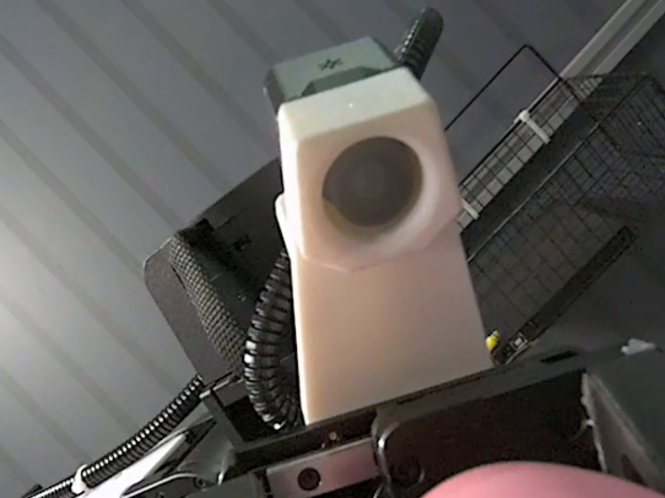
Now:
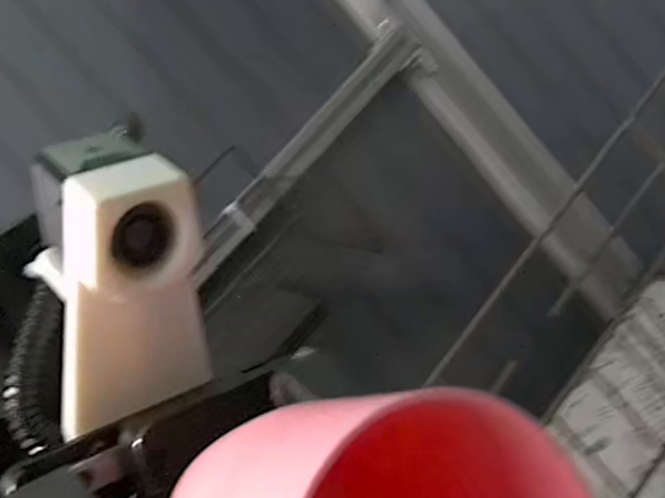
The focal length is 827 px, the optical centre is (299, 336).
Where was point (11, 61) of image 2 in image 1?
out of view
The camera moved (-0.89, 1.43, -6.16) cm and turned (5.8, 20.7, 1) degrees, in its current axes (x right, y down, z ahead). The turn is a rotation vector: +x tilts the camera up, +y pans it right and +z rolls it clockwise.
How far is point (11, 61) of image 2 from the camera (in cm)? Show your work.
Same point in image 1: out of view, so can't triangulate
Depth ≈ 80.9 cm
